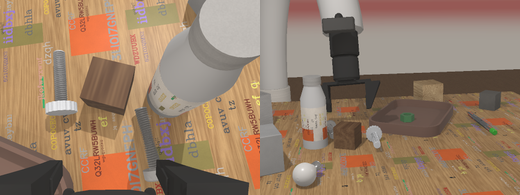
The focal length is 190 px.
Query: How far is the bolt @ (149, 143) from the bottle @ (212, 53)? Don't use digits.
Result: one hundred nine millimetres
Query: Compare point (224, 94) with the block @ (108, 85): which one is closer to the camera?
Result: the block @ (108, 85)
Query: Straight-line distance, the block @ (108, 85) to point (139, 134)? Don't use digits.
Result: sixty millimetres
